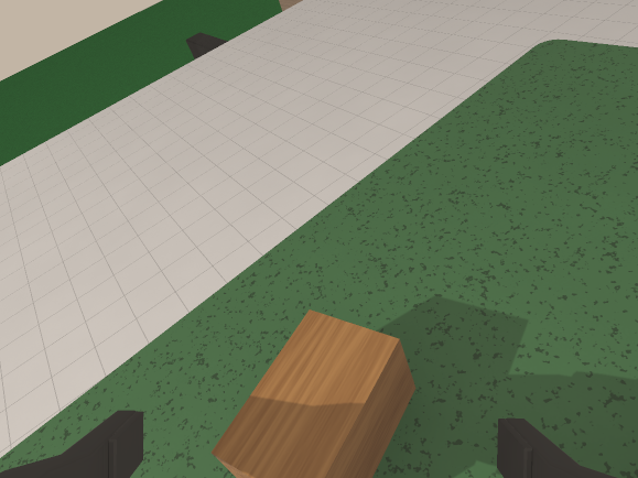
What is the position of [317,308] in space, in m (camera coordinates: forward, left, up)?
(0.199, 0.000, -0.028)

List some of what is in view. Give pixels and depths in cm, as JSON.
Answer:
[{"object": "block", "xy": [320, 412], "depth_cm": 13.4}]

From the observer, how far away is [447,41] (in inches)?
13.37

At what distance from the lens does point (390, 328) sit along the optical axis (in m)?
0.18

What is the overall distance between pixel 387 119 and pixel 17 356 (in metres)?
0.23

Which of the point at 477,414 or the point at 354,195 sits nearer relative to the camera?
the point at 477,414

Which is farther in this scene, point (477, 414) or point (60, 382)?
point (60, 382)

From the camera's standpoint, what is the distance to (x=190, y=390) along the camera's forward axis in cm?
18.9

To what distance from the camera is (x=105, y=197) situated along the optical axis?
1.066 feet

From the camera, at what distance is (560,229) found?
19.0 cm

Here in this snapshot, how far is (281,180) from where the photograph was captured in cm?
27.6

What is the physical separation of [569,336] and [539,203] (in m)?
0.07

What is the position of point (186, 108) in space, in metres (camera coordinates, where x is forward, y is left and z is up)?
(0.394, 0.107, 0.105)

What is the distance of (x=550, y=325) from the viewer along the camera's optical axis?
163 millimetres

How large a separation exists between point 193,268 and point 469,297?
0.437ft

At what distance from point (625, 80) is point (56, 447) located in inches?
12.05

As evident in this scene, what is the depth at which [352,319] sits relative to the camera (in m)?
0.19

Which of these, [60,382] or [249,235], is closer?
[60,382]
